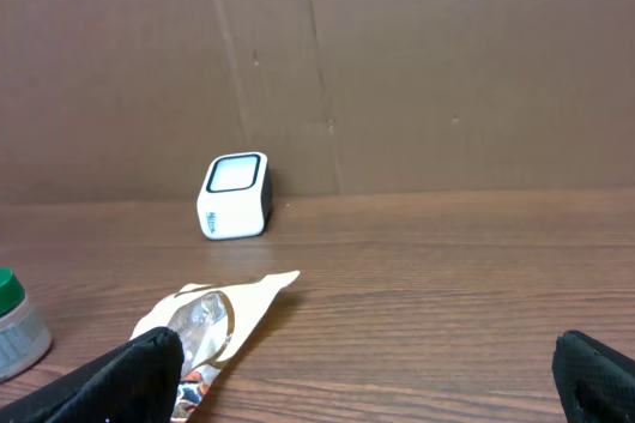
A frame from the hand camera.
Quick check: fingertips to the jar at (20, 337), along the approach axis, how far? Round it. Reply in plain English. The axial distance from the jaws to the jar at (20, 337) is 19 cm.
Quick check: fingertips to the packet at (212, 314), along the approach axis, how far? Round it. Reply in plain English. The axial distance from the jaws to the packet at (212, 314) is 19 cm.
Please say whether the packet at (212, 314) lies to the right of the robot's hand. No
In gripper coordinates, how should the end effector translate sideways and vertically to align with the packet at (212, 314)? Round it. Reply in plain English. The in-plane displacement from the gripper axis to the packet at (212, 314) amounts to 14 cm to the left and 15 cm down.
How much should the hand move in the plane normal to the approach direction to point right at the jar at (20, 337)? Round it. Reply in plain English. The alignment correction needed for the jar at (20, 337) in gripper coordinates is 31 cm to the left and 18 cm down.
